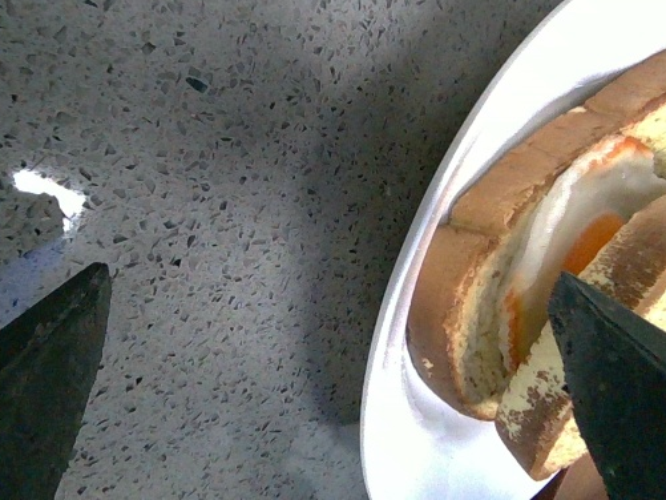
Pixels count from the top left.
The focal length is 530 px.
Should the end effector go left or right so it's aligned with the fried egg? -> right
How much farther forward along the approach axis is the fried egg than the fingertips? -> ~67mm
